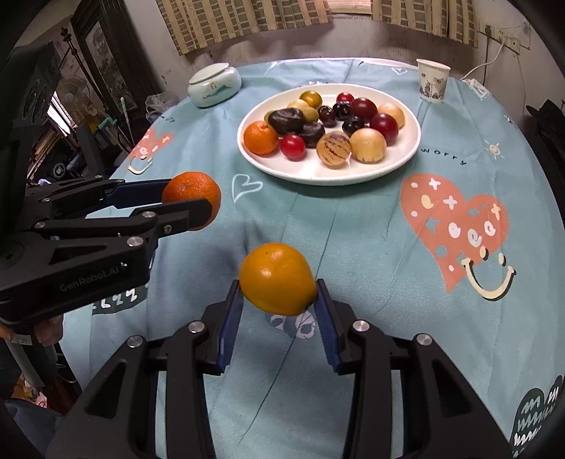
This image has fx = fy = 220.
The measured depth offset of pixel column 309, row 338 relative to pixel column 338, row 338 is 0.095 meters.
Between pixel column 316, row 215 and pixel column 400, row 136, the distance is 0.172 meters.
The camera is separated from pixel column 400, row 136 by 0.243 meters.
